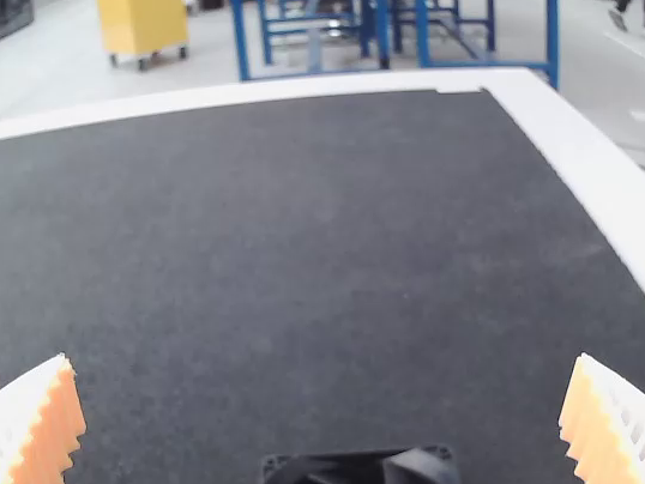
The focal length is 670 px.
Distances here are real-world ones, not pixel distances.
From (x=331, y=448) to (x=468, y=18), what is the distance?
4437 mm

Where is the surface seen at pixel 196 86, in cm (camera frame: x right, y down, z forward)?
(-78.0, -97.2, 394.5)

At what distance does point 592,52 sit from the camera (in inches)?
178.03

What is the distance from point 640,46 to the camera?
15.643 feet

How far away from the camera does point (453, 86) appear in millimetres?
968

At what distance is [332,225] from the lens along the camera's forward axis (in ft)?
1.91

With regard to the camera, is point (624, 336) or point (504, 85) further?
point (504, 85)

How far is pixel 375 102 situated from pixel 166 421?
0.63 meters

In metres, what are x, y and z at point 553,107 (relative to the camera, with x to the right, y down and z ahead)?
(0.328, -0.196, 0.871)

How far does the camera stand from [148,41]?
4.52 metres

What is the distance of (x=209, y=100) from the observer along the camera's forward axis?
100.2cm

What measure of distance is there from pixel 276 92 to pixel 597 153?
19.84 inches

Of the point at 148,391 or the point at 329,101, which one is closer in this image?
the point at 148,391

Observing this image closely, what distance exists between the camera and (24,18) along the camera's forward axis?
683.2 cm

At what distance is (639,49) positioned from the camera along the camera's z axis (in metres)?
4.66

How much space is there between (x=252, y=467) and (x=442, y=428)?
0.11 metres

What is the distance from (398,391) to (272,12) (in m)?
5.19

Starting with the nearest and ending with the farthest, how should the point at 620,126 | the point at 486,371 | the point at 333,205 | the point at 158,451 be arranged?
the point at 158,451, the point at 486,371, the point at 333,205, the point at 620,126

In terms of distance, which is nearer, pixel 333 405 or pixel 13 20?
pixel 333 405

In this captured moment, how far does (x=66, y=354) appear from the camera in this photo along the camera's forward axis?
0.44 m

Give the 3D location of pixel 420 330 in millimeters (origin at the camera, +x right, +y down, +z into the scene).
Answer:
(66, 59, 439)

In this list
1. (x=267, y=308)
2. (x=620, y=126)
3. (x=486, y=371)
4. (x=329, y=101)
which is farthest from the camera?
(x=620, y=126)

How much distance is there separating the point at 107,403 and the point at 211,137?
0.50 metres
